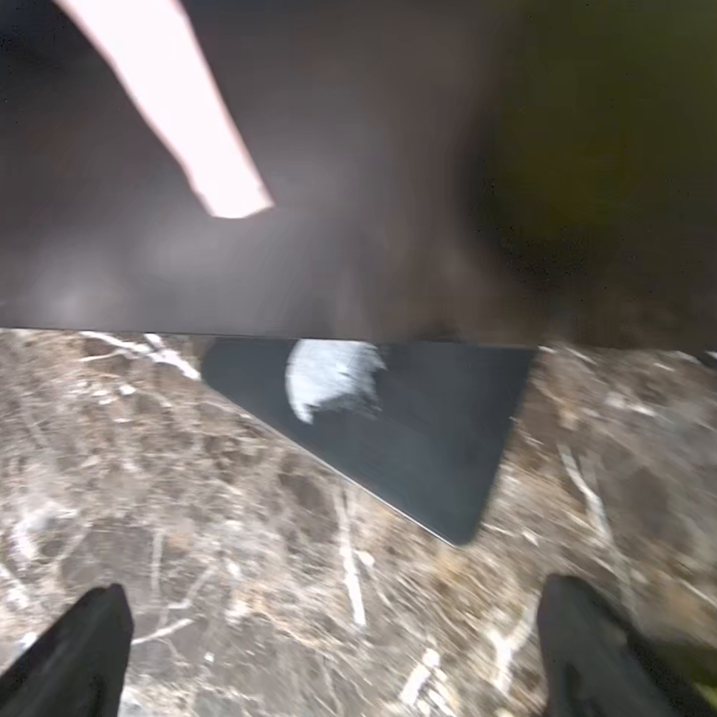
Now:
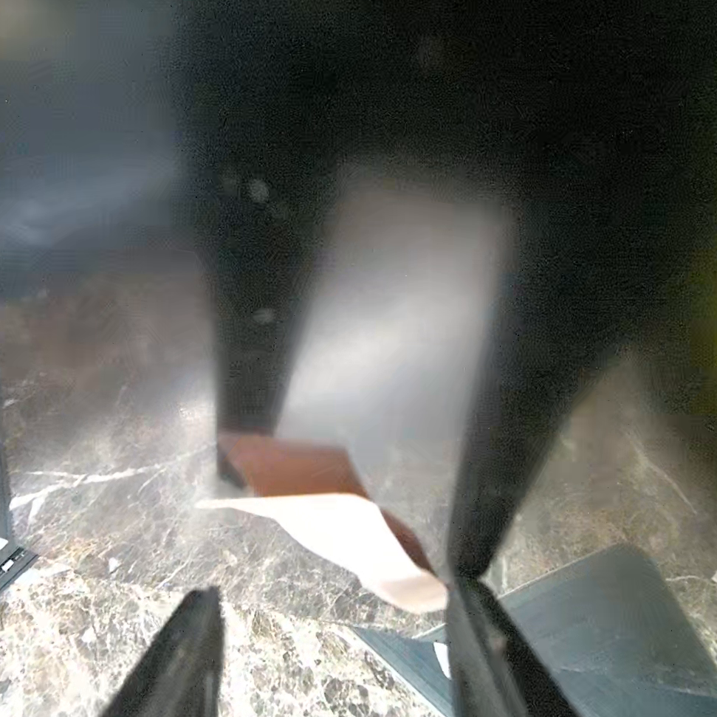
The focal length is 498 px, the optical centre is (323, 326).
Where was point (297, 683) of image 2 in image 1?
[178, 442]
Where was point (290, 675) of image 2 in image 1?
[172, 437]
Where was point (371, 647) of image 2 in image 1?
[240, 408]
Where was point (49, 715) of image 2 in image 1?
out of view
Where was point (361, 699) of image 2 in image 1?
[233, 446]
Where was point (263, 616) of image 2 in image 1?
[144, 397]
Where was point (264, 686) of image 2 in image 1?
[150, 448]
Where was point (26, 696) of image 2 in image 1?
out of view
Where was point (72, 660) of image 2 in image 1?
out of view
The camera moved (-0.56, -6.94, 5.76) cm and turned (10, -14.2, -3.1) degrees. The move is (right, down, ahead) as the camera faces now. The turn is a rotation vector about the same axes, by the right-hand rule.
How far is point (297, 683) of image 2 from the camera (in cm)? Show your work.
Match in image 1: (178, 442)
Lens distortion: small, but non-square pixels can throw off triangulation
Depth by eye ≈ 32.2 cm
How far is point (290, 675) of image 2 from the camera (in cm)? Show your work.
Match in image 1: (172, 437)
Lens distortion: small, but non-square pixels can throw off triangulation
Depth by eye ≈ 32.4 cm
